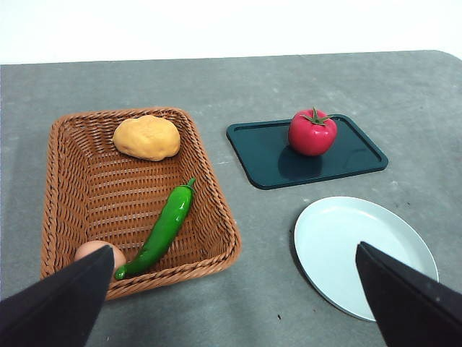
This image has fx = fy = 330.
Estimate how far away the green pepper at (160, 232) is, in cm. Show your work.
True span: about 2.8 cm
Edges: (153, 227), (172, 241)
Span in the image = sqrt((172 - 153)^2 + (241 - 227)^2) = 24 px
Distance = focal length * true span / span in the image = 330 * 2.8 / 24 = 38.5 cm
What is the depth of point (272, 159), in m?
0.560
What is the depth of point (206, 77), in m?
0.740
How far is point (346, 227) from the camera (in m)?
0.473
